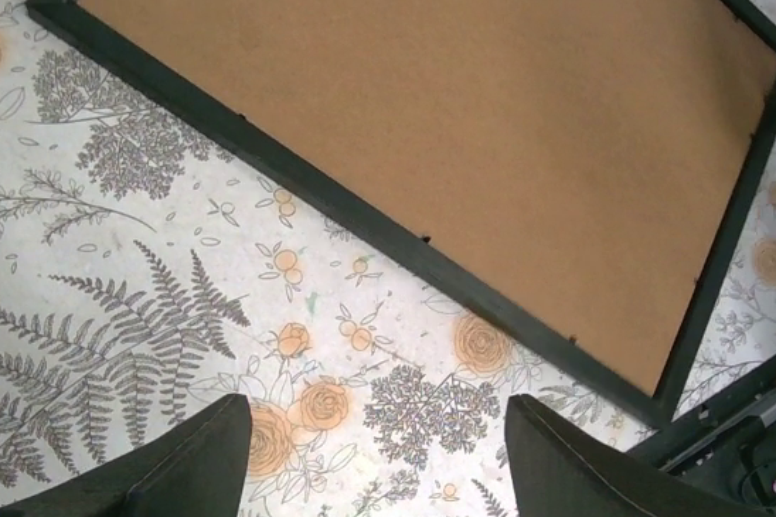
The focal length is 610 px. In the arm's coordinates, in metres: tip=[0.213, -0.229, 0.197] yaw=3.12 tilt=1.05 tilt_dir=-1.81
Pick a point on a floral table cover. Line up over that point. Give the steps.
Floral table cover: pixel (113, 285)
Spot straight below the gripper: (261, 403)
Error right in the picture ≈ -0.075 m
Error up in the picture ≈ 0.057 m
Picture right, in the arm's axes = (cos(yaw), sin(yaw)) = (cos(3.12), sin(3.12)) = (-1.000, 0.022)
Picture up, in the arm's axes = (-sin(yaw), cos(yaw)) = (-0.022, -1.000)
Move = error right × picture right + error up × picture up = -0.075 × (-1.000, 0.022) + 0.057 × (-0.022, -1.000) = (0.074, -0.059) m
Target = tip + move = (0.213, -0.229) + (0.074, -0.059) = (0.287, -0.288) m
Distance to move = √(0.074² + (-0.059)²) = 0.095 m
Lined up already (within 0.02 m)? 0.095 ≥ 0.02, so no
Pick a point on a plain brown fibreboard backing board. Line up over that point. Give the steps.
Plain brown fibreboard backing board: pixel (530, 111)
Spot straight below the gripper: (261, 403)
Error right in the picture ≈ 0.165 m
Error up in the picture ≈ 0.188 m
Picture right, in the arm's axes = (cos(yaw), sin(yaw)) = (cos(3.12), sin(3.12)) = (-1.000, 0.022)
Picture up, in the arm's axes = (-sin(yaw), cos(yaw)) = (-0.022, -1.000)
Move = error right × picture right + error up × picture up = 0.165 × (-1.000, 0.022) + 0.188 × (-0.022, -1.000) = (-0.169, -0.184) m
Target = tip + move = (0.213, -0.229) + (-0.169, -0.184) = (0.044, -0.413) m
Distance to move = √((-0.169)² + (-0.184)²) = 0.250 m
Lined up already (within 0.02 m)? 0.250 ≥ 0.02, so no
